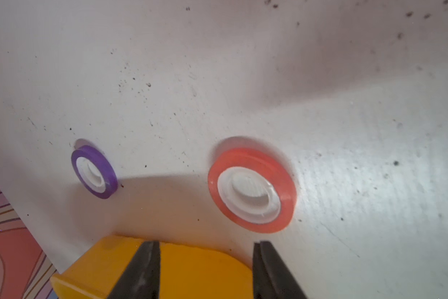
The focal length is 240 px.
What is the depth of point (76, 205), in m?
0.310
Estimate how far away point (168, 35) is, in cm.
13.9
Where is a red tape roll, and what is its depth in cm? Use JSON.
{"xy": [245, 157], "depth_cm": 14.0}
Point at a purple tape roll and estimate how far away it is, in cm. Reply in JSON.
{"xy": [93, 169], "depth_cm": 25.0}
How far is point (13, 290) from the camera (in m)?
0.505
